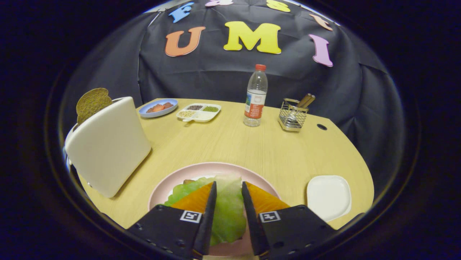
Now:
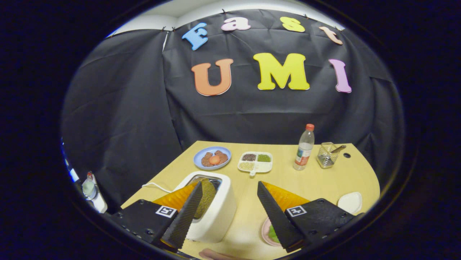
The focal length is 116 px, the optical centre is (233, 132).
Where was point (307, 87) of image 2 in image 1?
[278, 52]
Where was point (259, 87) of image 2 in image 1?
[225, 48]
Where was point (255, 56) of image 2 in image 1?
[227, 23]
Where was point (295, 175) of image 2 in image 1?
[242, 129]
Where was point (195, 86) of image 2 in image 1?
[165, 49]
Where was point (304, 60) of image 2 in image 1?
[278, 29]
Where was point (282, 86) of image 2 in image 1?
[250, 48]
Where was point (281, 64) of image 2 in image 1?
[252, 30]
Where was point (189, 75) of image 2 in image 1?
[163, 41]
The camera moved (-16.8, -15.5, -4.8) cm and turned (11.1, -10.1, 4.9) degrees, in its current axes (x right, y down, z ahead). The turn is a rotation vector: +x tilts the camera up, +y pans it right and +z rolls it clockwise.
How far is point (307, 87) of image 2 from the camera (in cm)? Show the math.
In image 1: (278, 52)
Lens distortion: too large to triangulate
Depth by eye ≈ 60.8 cm
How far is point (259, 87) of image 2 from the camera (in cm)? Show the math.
In image 1: (225, 48)
Lens distortion: too large to triangulate
Depth by eye ≈ 70.7 cm
